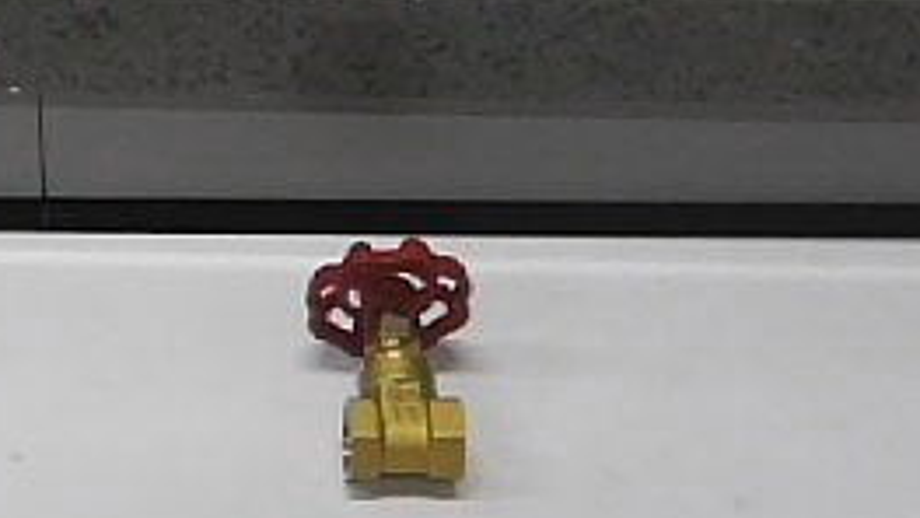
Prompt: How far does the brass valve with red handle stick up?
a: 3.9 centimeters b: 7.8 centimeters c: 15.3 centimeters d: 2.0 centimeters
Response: a: 3.9 centimeters

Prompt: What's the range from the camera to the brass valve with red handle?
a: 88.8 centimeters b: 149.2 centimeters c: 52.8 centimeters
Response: c: 52.8 centimeters

